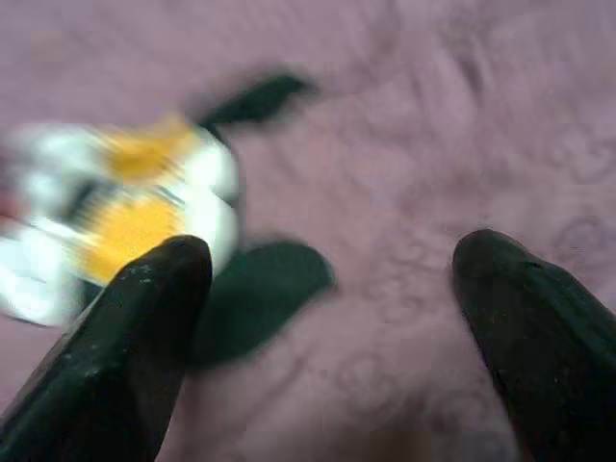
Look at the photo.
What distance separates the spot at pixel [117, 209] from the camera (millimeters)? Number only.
135
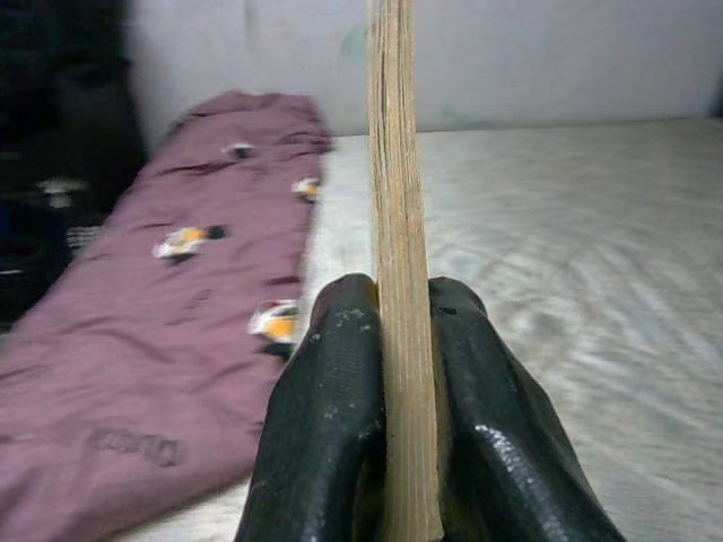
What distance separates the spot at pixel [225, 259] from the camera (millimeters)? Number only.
836
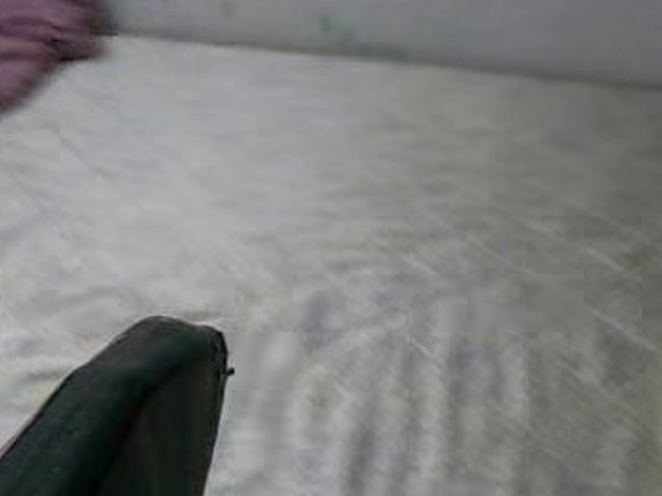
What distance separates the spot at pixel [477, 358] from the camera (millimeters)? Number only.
684
